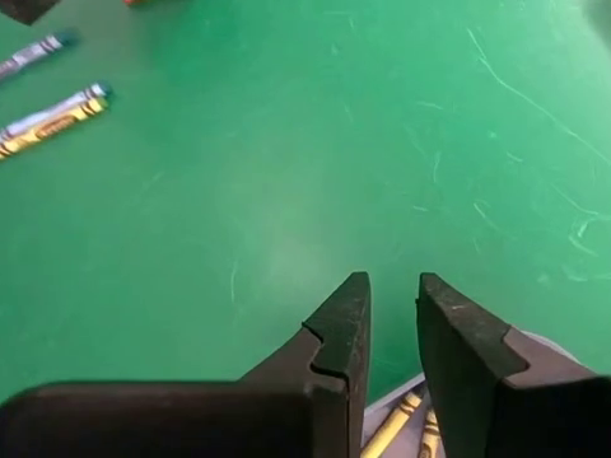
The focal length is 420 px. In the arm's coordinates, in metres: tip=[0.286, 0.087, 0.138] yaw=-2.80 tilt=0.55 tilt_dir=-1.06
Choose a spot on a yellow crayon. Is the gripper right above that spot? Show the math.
Yellow crayon: pixel (42, 131)
Spot straight below the gripper: (400, 301)
Gap right in the image ~ -0.236 m
Gap up in the image ~ 0.108 m
Image right, in the arm's axes = (cos(yaw), sin(yaw)) = (cos(-2.80), sin(-2.80)) = (-0.942, -0.335)
Image up, in the arm's axes = (-sin(yaw), cos(yaw)) = (0.335, -0.942)
Move = gap right * image right + gap up * image up = -0.236 * (-0.942, -0.335) + 0.108 * (0.335, -0.942) = (0.258, -0.023) m
Goal = tip + move = (0.286, 0.087) + (0.258, -0.023) = (0.544, 0.064) m
Length of the move = sqrt(0.258**2 + (-0.023)**2) = 0.259 m
Lined up (within 0.02 m)? 0.259 >= 0.02, so no
